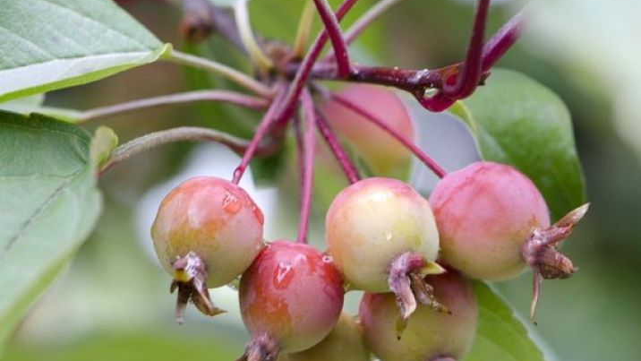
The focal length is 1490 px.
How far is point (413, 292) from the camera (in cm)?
18.5
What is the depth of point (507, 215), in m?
0.191
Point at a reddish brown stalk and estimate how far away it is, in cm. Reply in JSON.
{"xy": [307, 165], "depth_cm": 20.9}
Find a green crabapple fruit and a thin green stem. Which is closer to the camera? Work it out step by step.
Green crabapple fruit: pixel (430, 343), depth ~ 19.3 cm
Thin green stem: pixel (172, 100), depth ~ 22.6 cm
Compare the depths: 19.3 < 22.6
Answer: green crabapple fruit
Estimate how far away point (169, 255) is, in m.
0.186
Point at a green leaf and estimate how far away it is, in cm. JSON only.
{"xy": [529, 135], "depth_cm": 22.7}
